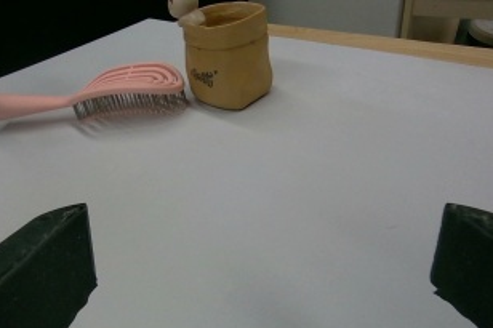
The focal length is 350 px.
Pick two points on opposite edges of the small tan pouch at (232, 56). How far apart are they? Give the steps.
Actual size ≈ 7.5 cm
Edge pixels: (186, 62), (267, 52)
Apparent size = √((267 − 186)² + (62 − 52)²) = 82 px
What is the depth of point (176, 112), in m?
0.34
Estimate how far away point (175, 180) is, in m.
0.26
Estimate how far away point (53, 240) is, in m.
0.07
